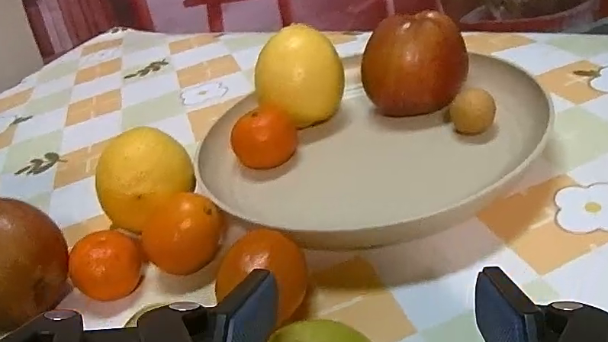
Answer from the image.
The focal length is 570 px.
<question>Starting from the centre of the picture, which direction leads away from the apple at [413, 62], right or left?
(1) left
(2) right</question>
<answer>1</answer>
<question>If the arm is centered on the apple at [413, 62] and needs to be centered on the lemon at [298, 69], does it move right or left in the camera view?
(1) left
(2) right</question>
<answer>1</answer>
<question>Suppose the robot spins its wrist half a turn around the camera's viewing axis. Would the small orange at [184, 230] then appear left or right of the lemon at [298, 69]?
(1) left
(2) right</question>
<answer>2</answer>
